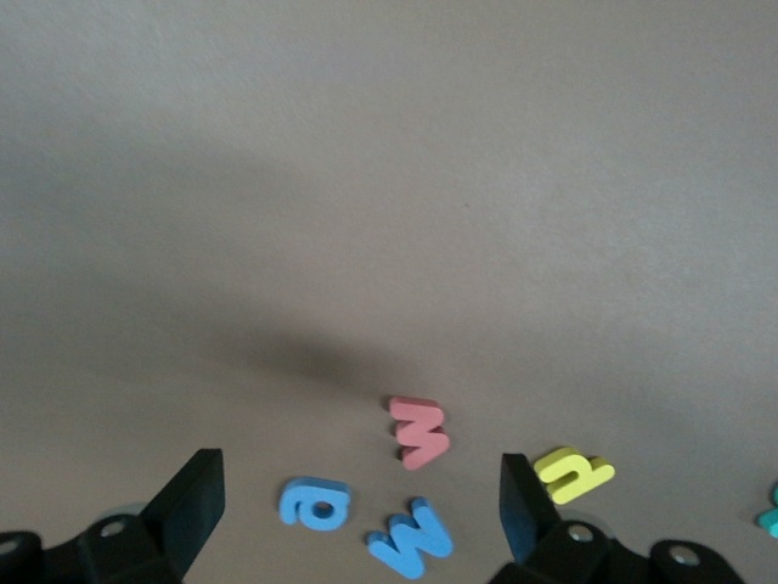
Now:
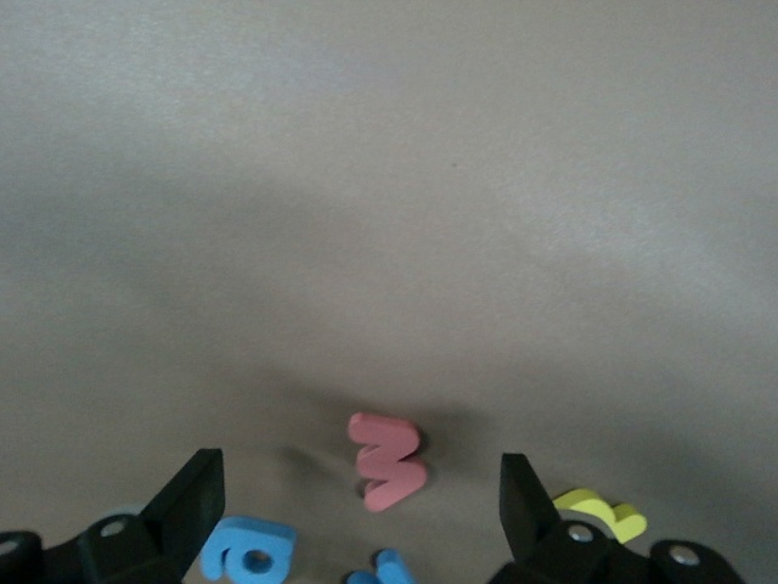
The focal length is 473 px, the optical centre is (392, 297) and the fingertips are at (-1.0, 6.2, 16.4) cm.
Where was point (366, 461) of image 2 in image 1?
[403, 433]
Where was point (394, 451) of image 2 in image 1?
[425, 425]
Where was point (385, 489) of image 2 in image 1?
[418, 453]
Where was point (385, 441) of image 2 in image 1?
[418, 417]
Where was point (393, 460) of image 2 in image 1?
[424, 431]
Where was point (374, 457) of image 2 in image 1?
[409, 430]
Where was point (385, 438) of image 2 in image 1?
[418, 415]
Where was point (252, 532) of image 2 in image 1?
[316, 488]
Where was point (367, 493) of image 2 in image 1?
[404, 456]
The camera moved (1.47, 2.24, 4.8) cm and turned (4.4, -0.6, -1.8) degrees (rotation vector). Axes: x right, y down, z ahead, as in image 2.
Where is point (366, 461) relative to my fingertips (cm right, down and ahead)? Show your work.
Match in image 1: (403, 433)
Lens distortion: small
Corrected for the turn = (403, 433) rotated by (-4.4, 0.6, 1.8) degrees = (403, 474)
Parallax in x = 403 − 366 = 37 px
Pixels from centre = 403 − 392 = 11 px
Depth = (focal length × move right − pixels from centre × move ahead) / parallax = (473 × 1.47 − 11 × 4.8) / 37 = (695.31 − 52.8) / 37 = 642.51 / 37 = 17.4 cm
Right of the camera = (x − centre x) × depth / focal length = (366 − 392) × 17.4 / 473 = -1.0 cm
Down from the camera = (y − centre y) × depth / focal length = (461 − 297) × 17.4 / 473 = 6.0 cm
From the fingertips = (right, down, depth) − fingertips = (-1.0, 6.0, 17.4) − (-1.0, 6.2, 16.4) = (0.0, -0.2, 1.0) cm
Between the fingers? maybe
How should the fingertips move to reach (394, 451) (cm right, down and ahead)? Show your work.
Match in image 1: (425, 425)
Lens distortion: small
Corrected for the turn = (425, 425) rotated by (-4.4, 0.6, 1.8) degrees = (426, 466)
Parallax in x = 426 − 394 = 32 px
Pixels from centre = 426 − 392 = 34 px
Depth = (focal length × move right − pixels from centre × move ahead) / parallax = (473 × 1.47 − 34 × 4.8) / 32 = (695.31 − 163.2) / 32 = 532.11 / 32 = 16.6 cm
Right of the camera = (x − centre x) × depth / focal length = (394 − 392) × 16.6 / 473 = 0.1 cm
Down from the camera = (y − centre y) × depth / focal length = (451 − 297) × 16.6 / 473 = 5.4 cm
From the fingertips = (right, down, depth) − fingertips = (0.1, 5.4, 16.6) − (-1.0, 6.2, 16.4) = (1.1, -0.8, 0.2) cm
Between the fingers? yes
